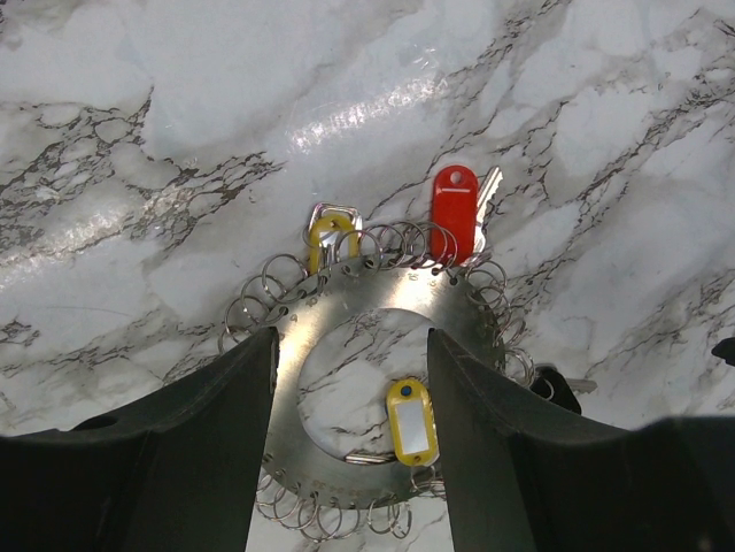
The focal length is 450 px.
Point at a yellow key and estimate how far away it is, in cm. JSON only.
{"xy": [330, 223], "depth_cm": 20.7}
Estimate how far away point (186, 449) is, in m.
0.07
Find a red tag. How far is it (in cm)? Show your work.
Pixel: (455, 183)
Edge pixels: (451, 260), (456, 166)
Apparent size = √((456 − 451)² + (260 − 166)²) = 94 px
True size ≈ 4.6 cm
Distance from the camera = focal length × true size / apparent size = 450 × 4.6 / 94 = 22.0 cm
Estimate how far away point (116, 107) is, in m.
0.18
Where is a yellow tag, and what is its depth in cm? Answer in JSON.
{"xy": [409, 403], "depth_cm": 23.2}
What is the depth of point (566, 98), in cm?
23.2
